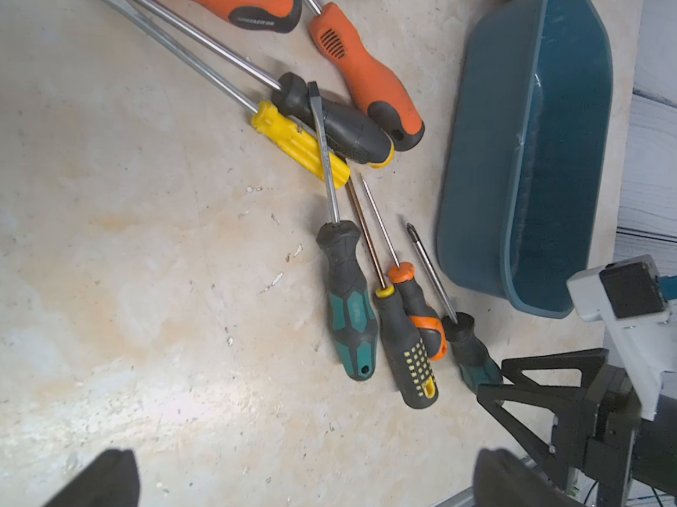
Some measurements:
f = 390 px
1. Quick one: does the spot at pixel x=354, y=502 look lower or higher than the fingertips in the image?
Lower
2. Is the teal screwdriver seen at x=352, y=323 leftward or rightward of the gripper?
Right
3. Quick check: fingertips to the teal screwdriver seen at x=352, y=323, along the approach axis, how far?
12.6cm
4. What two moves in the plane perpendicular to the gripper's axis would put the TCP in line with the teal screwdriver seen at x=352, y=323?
3.6cm right; 6.3cm down
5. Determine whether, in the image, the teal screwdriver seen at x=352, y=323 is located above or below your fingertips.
Above
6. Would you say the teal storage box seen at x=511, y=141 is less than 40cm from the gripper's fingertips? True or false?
True
